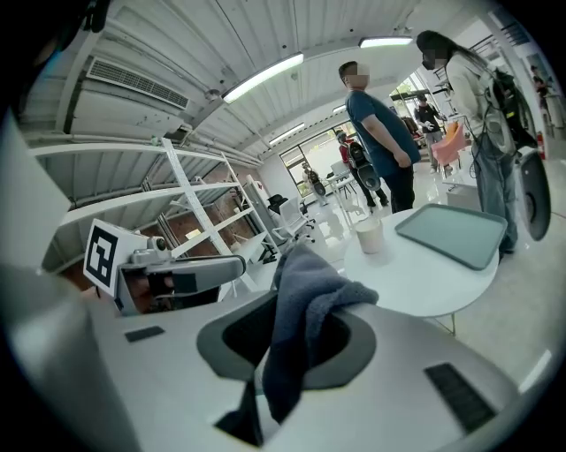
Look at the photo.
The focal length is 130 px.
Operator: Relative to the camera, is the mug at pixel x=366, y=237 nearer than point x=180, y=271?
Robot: nope
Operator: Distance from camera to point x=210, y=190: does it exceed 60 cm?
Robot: yep
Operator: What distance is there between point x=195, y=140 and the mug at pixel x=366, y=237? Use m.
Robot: 2.624 m
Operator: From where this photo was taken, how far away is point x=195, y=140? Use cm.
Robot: 172.5 cm
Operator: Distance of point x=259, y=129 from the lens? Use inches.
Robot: 119.1 in
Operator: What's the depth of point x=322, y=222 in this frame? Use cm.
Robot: 288.8 cm
